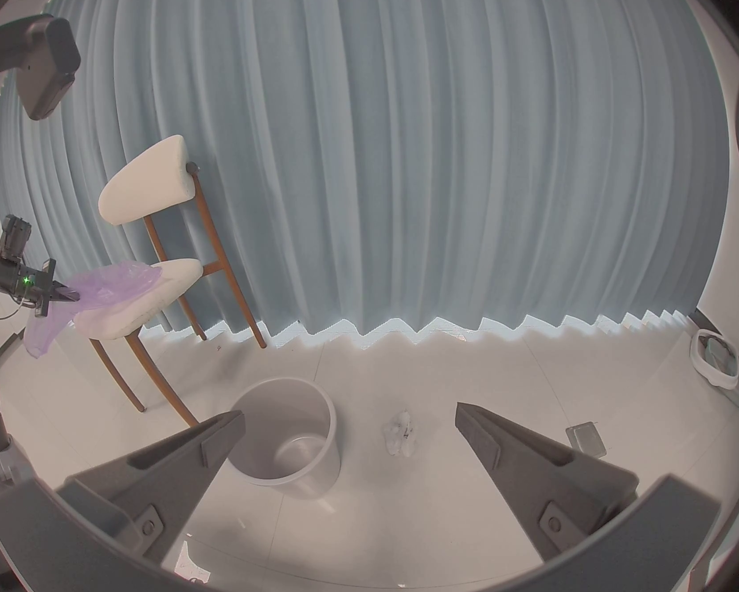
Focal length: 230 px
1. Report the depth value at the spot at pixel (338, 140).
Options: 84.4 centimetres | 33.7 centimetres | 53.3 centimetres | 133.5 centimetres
53.3 centimetres
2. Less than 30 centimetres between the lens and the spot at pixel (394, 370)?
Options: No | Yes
No
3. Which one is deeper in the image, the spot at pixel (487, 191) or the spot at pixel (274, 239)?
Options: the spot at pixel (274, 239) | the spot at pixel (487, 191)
the spot at pixel (274, 239)
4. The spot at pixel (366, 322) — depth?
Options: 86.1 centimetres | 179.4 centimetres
86.1 centimetres
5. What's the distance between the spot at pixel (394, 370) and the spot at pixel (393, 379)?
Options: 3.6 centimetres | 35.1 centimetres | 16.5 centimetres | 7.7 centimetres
3.6 centimetres
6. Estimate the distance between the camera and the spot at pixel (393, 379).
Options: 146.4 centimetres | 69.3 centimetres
69.3 centimetres
